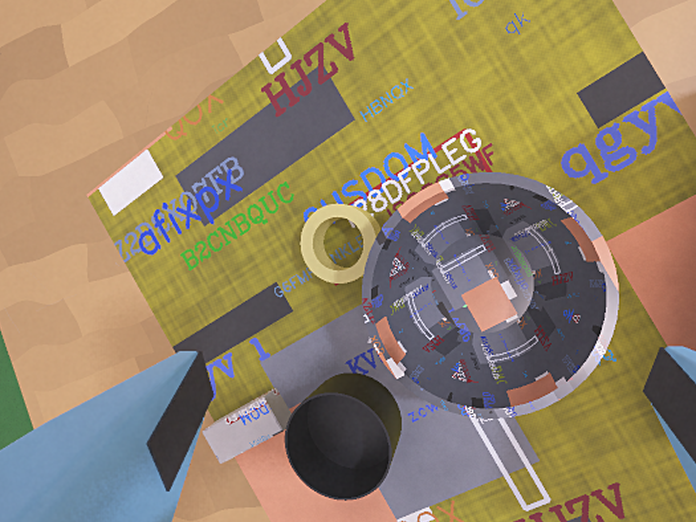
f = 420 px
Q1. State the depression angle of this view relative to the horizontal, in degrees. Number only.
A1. 72

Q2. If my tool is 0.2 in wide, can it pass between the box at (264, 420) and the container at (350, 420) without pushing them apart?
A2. yes

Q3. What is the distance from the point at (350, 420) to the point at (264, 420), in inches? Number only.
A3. 2.2

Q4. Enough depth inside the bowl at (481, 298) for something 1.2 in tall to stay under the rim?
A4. yes

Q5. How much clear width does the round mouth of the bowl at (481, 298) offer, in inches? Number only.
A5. 4.2

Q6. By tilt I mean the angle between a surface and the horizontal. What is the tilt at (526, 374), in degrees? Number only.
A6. 68

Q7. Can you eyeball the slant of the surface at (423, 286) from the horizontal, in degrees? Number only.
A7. 52

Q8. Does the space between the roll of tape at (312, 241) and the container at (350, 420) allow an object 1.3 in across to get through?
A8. yes

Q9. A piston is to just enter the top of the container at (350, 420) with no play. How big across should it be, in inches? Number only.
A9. 2.5

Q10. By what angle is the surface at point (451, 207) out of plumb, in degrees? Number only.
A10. 24

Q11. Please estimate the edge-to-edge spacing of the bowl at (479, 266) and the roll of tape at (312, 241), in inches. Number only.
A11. 0.6

